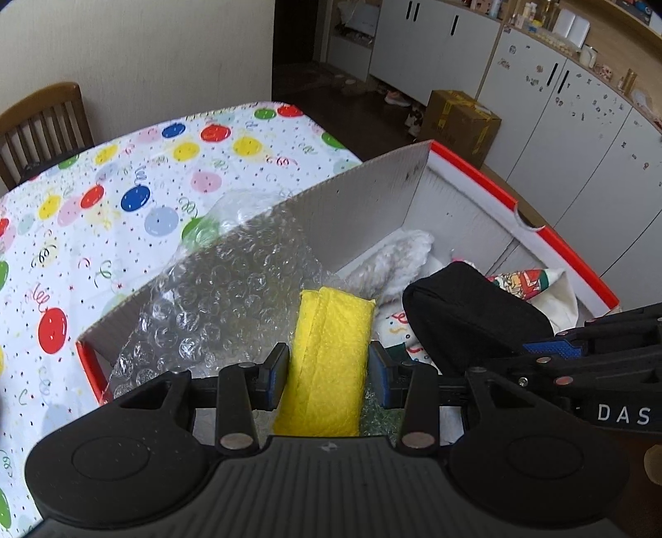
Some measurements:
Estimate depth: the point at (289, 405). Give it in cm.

12.1 cm

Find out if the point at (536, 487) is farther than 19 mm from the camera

Yes

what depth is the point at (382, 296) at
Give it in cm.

21.0 cm

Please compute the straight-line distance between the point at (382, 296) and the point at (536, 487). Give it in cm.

17.5 cm

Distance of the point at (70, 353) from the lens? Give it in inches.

7.4 in

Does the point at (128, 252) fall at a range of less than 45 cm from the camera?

Yes

